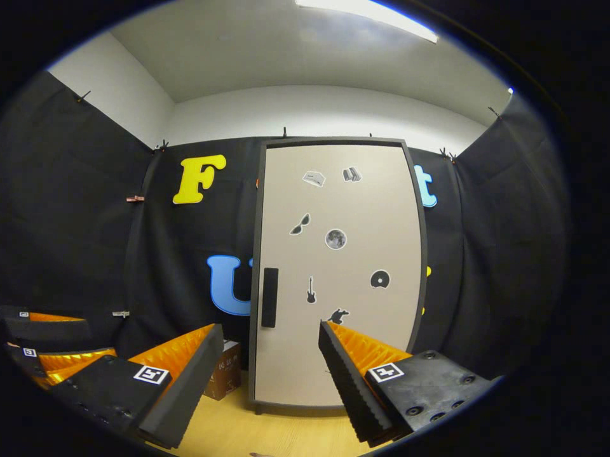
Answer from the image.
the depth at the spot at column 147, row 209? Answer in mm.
I'd estimate 866 millimetres.
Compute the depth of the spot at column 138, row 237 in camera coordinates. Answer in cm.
80.0 centimetres, roughly.
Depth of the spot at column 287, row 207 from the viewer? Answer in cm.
About 46.3 centimetres.
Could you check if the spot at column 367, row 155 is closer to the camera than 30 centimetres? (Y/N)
N
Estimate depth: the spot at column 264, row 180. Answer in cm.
48.7 centimetres or so.
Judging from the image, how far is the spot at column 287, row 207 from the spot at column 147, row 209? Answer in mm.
907 millimetres
